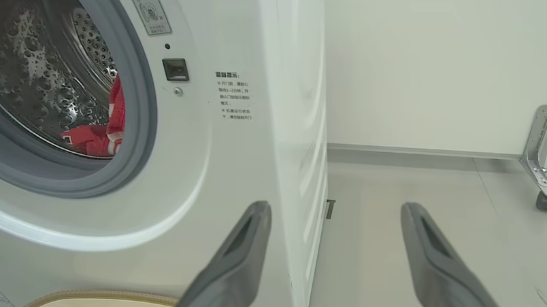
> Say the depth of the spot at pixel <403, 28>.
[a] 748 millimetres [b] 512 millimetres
a
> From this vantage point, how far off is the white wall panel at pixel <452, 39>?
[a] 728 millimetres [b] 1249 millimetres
a
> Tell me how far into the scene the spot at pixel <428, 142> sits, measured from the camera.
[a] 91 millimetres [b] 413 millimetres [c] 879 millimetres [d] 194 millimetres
c
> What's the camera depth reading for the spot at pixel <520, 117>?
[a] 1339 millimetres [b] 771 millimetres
b
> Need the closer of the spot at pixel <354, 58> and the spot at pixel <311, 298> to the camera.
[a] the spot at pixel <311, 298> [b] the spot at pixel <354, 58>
a
